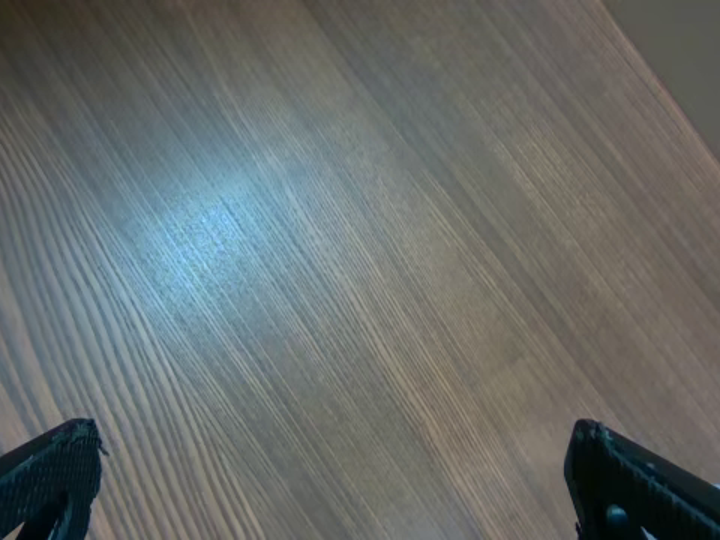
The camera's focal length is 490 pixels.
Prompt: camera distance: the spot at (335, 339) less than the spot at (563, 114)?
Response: yes

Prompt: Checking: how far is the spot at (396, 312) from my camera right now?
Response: Roughly 35.8 centimetres.

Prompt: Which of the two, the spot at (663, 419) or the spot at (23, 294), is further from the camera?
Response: My answer is the spot at (663, 419).

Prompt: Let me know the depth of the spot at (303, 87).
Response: The spot at (303, 87) sits about 38.6 centimetres away.

